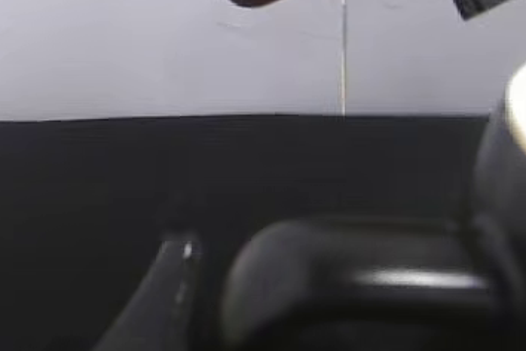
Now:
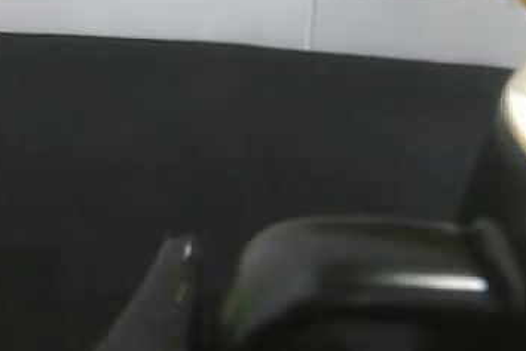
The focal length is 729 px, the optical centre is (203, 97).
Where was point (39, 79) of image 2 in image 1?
[88, 166]
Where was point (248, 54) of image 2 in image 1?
[286, 122]
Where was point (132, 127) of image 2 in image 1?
[176, 208]
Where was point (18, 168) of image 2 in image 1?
[71, 258]
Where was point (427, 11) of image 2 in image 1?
[459, 66]
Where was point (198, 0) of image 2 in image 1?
[234, 75]
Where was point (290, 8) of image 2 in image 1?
[323, 74]
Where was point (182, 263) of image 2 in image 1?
on the gripper
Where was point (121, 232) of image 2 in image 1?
hidden
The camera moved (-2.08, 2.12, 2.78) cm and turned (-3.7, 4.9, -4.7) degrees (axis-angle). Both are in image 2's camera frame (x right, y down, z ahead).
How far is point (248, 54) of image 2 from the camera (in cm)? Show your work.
In image 1: (286, 122)
Lens distortion: small
Without the rotation = (286, 122) rotated by (3.7, -4.9, 4.7) degrees = (223, 79)
Disparity in x = 223 - 248 = -25 px
Pixels from centre = 223 - 203 = 20 px
Depth = (focal length × move right - pixels from centre × move ahead) / disparity = (729 × (-2.08) - 20 × 2.78) / (-25) = (-1516.32 - 55.6) / (-25) = -1571.92 / (-25) = 62.9 cm
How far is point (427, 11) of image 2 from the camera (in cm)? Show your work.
In image 1: (459, 66)
Lens distortion: small
Without the rotation = (459, 66) rotated by (3.7, -4.9, 4.7) degrees = (395, 38)
Disparity in x = 395 - 427 = -32 px
Pixels from centre = 395 - 203 = 192 px
Depth = (focal length × move right - pixels from centre × move ahead) / disparity = (729 × (-2.08) - 192 × 2.78) / (-32) = (-1516.32 - 533.76) / (-32) = -2050.08 / (-32) = 64.1 cm
